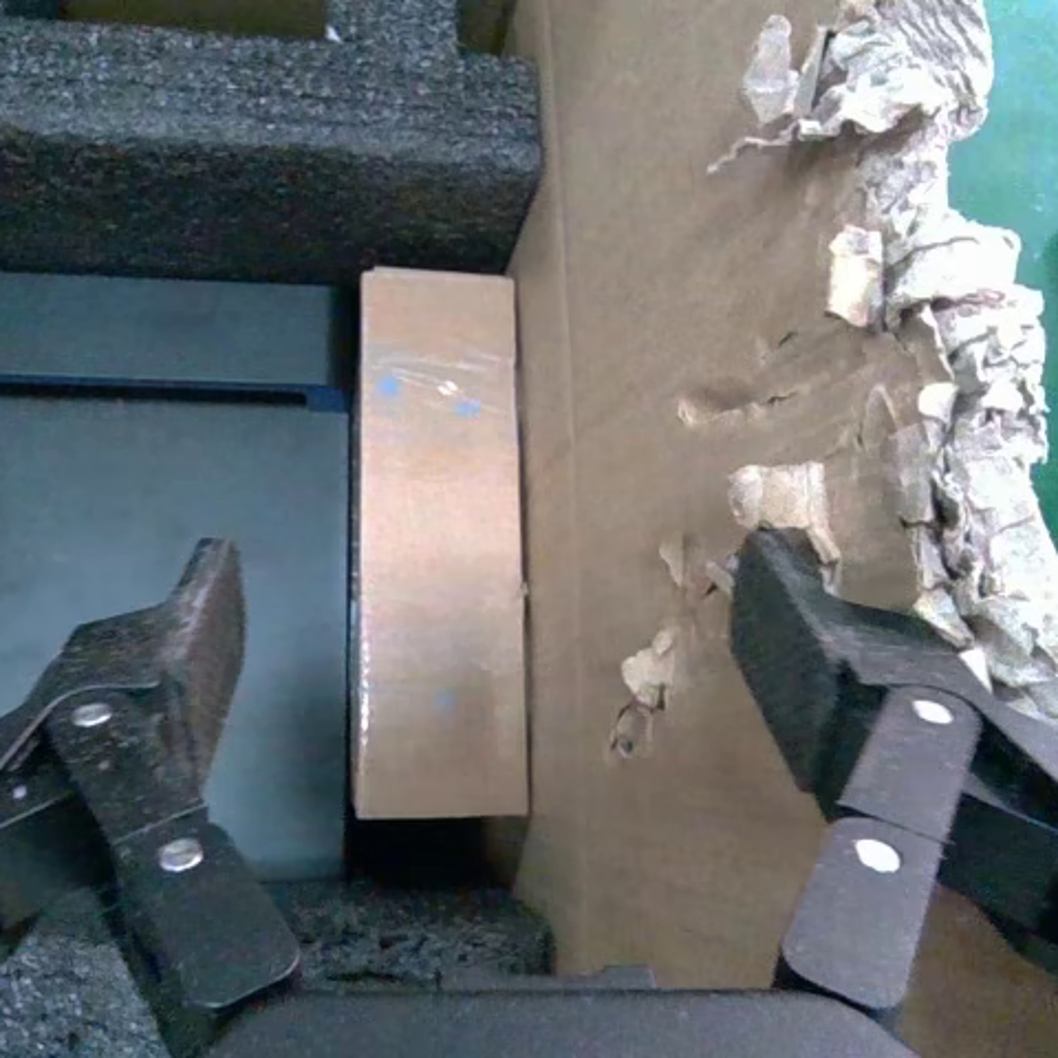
I want to know how far the box located at (437, 748) is from the camera. Report lengths in centimeters. No need to be exact. Just the number. -> 31
Longest side of the box located at (437, 748) — how long in centimeters? No need to be exact. Just the number. -> 18
width of the box located at (437, 748) in centimeters? No need to be exact. Just the number. -> 5
